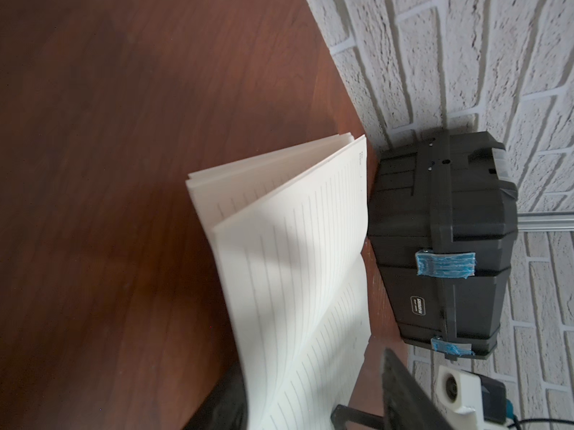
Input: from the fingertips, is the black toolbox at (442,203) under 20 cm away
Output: No.
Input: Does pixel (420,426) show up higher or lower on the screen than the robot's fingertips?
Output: Lower.
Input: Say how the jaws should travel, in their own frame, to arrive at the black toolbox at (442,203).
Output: Right: 15.0 cm; down: 2.7 cm; forward: 20.7 cm.
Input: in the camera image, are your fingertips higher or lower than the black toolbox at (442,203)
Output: Lower.
